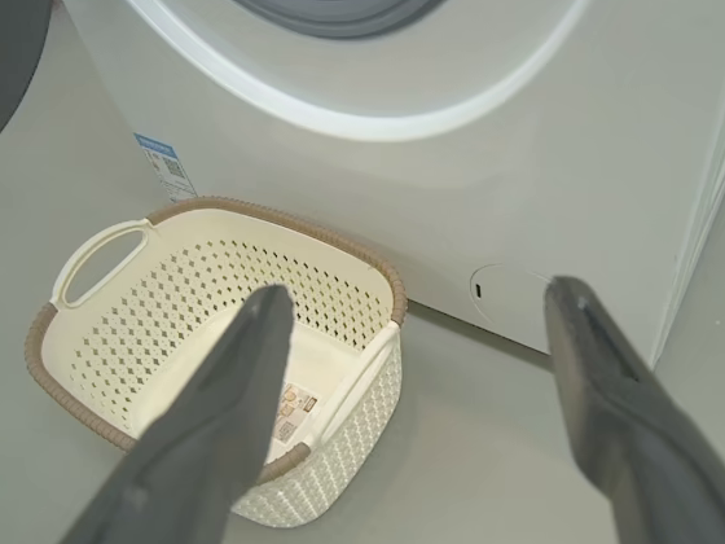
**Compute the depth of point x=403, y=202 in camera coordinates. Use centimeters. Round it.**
That's 52 centimeters.

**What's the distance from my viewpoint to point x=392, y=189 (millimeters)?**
Somewhere near 519 millimeters.

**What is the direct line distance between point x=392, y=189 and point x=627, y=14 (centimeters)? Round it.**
Looks like 25 centimeters.

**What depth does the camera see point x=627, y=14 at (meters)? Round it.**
Estimated at 0.30 meters.

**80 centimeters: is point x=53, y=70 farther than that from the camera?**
Yep.

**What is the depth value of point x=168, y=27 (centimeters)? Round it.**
Approximately 55 centimeters.

